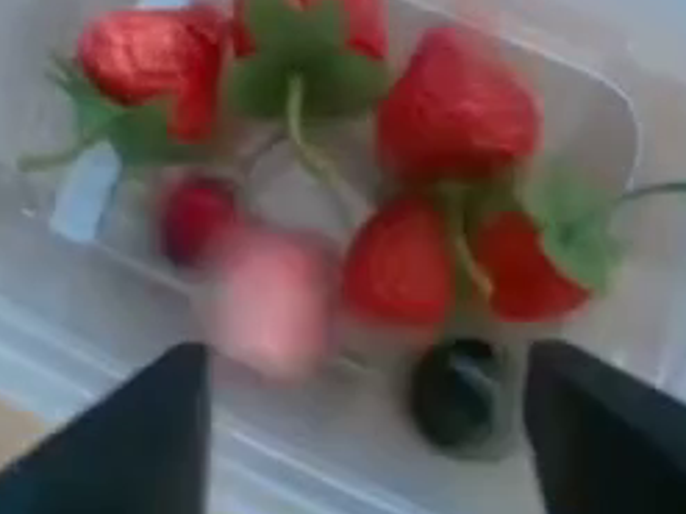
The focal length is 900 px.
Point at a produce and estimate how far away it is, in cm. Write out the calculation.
Pixel: (451, 104)
Edges: (384, 101), (537, 101)
Size in the image = 537 - 384 = 153 px
Actual size ≈ 3.0 cm
Depth = focal length * actual size / size in the image = 900 * 3.0 / 153 = 17.6 cm
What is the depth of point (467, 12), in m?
0.201
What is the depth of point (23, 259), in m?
0.220
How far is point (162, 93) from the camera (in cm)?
18.6
